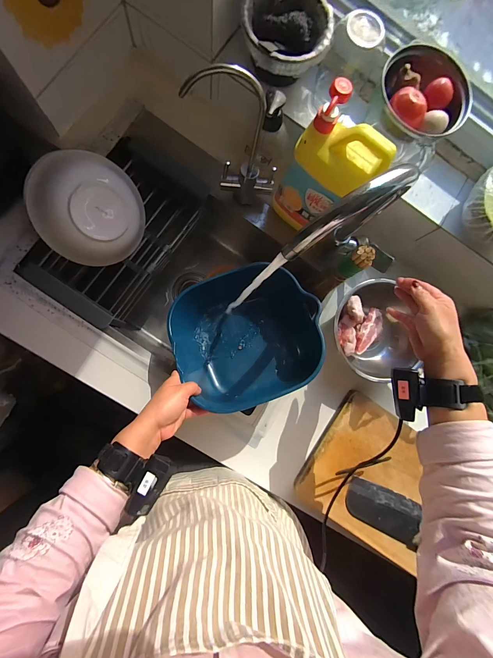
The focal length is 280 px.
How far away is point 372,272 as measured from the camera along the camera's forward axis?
2.100ft

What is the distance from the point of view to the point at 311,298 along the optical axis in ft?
1.592

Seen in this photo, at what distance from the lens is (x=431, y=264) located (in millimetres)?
656

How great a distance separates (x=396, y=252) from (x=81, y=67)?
2.367 ft

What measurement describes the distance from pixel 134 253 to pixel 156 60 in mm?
400

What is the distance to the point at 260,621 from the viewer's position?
0.740 feet

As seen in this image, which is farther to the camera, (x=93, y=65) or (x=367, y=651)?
(x=93, y=65)

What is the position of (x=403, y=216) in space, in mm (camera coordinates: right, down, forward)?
(320, -230, 580)

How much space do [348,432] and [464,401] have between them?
29.2 centimetres

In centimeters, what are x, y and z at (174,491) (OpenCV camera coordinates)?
(-11.7, 26.4, 46.3)

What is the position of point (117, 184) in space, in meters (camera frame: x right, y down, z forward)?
(-0.260, -0.292, 0.574)

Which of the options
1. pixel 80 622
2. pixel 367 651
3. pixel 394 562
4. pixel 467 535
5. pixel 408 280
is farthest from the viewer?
pixel 394 562

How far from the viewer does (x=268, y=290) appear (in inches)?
21.39

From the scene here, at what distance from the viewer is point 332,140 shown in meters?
0.425

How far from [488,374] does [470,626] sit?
54.5cm

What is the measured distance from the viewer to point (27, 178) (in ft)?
1.678

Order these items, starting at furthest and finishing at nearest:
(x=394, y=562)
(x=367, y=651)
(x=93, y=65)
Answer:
(x=394, y=562) > (x=93, y=65) > (x=367, y=651)

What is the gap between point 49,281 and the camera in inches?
22.34

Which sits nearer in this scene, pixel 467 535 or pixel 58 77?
pixel 467 535

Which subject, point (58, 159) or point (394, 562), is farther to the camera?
point (394, 562)

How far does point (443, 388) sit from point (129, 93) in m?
0.793

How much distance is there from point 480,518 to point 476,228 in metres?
0.457

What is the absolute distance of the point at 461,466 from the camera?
32.1 cm
